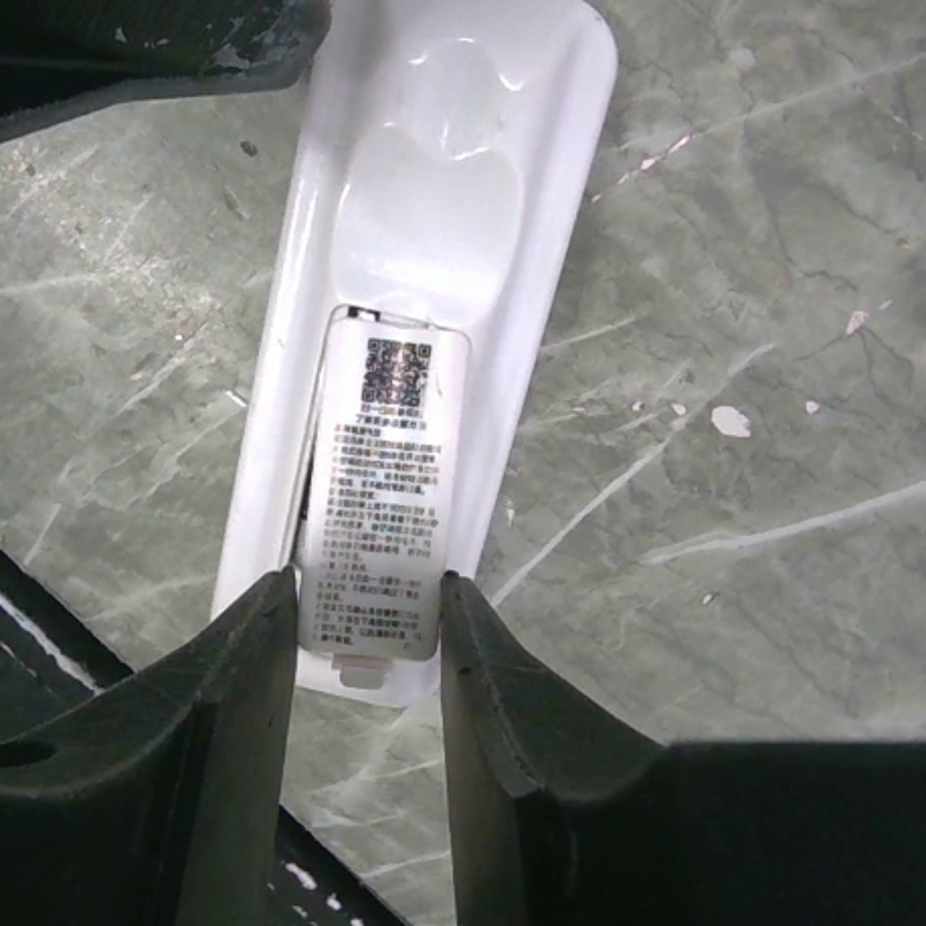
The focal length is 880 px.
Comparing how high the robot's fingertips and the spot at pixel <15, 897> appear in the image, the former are higher.
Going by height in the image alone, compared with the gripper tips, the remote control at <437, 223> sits higher.
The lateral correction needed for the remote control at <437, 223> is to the right.
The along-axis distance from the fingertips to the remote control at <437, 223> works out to 1.7 in.
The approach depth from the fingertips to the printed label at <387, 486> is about 0.5 in.
